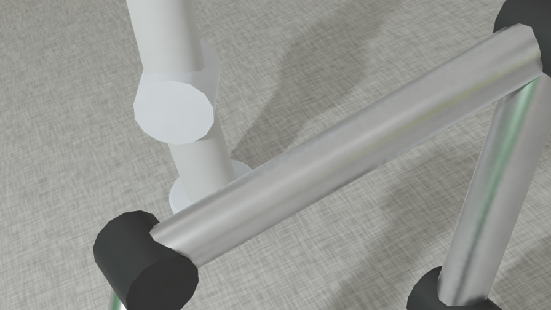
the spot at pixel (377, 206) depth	35.5 inches
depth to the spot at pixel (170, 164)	41.0 inches
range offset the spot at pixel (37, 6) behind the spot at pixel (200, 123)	28.5 inches
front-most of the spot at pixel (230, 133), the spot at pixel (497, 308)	The spot at pixel (497, 308)
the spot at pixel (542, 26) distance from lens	19.3 inches
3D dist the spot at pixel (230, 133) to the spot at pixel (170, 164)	4.0 inches
